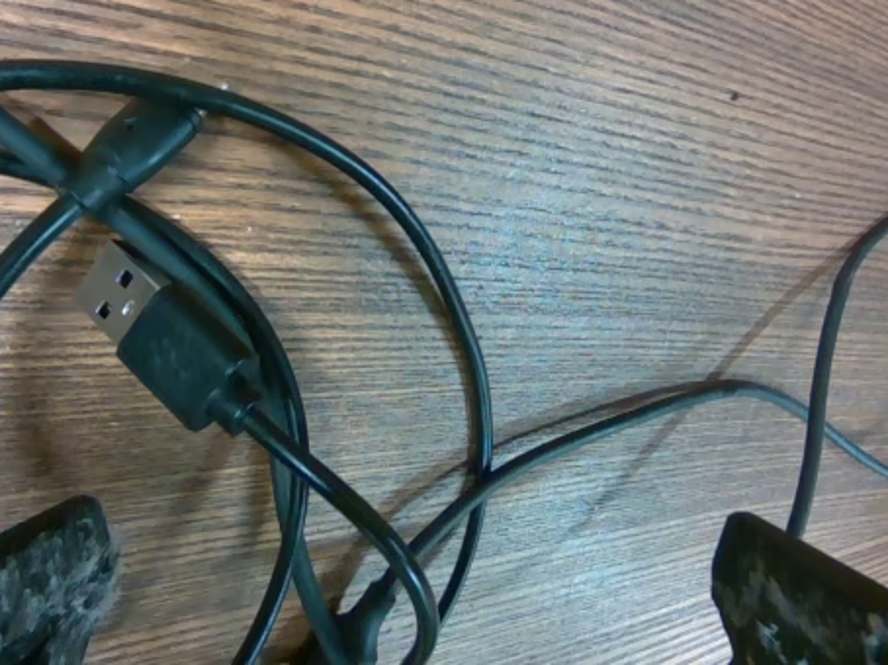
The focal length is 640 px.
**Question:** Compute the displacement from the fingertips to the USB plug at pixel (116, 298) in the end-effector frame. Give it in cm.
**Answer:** 4.7 cm to the left, 3.1 cm up and 1.8 cm forward in the gripper frame.

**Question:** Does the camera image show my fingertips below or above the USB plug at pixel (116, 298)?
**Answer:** The fingertips appear below the USB plug at pixel (116, 298) in the camera image.

